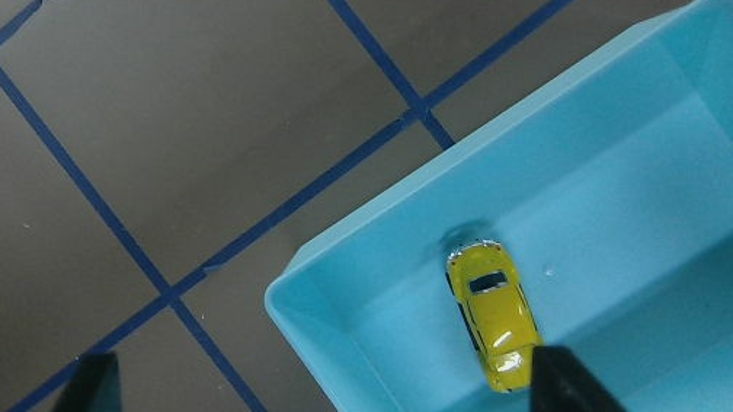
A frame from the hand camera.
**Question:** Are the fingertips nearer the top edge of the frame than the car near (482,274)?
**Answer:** no

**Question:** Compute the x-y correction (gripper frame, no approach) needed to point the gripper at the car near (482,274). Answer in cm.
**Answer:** right by 13.3 centimetres; down by 7.6 centimetres

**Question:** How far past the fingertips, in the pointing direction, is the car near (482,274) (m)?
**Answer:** 0.299 metres

